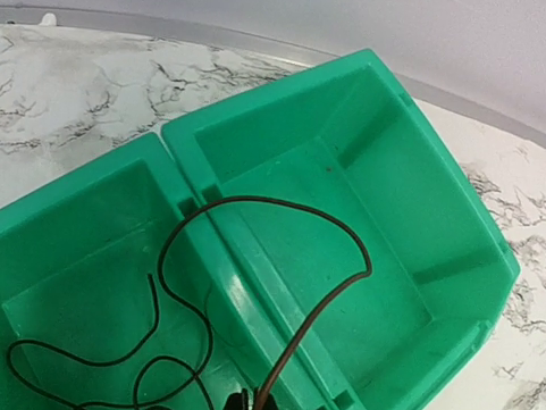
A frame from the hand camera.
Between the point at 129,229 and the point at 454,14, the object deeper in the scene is the point at 454,14.
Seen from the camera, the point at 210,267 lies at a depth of 13.0 cm.
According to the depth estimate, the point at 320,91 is 18.0 cm from the camera.
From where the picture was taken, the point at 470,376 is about 22.6 cm away.
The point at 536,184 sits 30.7 cm from the camera.
